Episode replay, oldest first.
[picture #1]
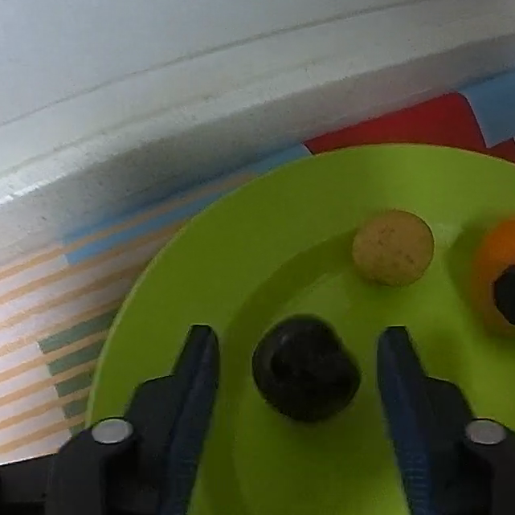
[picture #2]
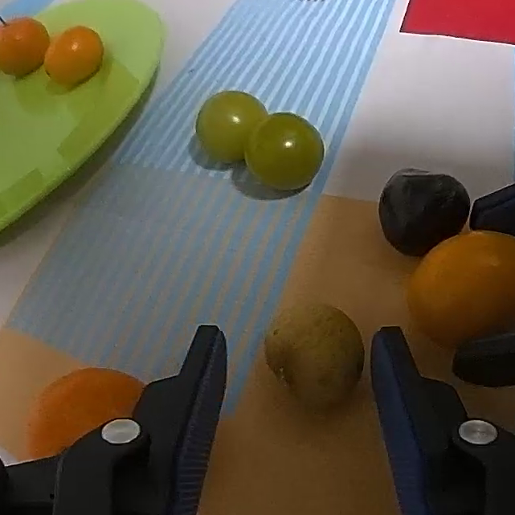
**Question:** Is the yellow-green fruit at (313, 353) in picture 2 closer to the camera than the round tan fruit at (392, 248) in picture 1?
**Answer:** yes

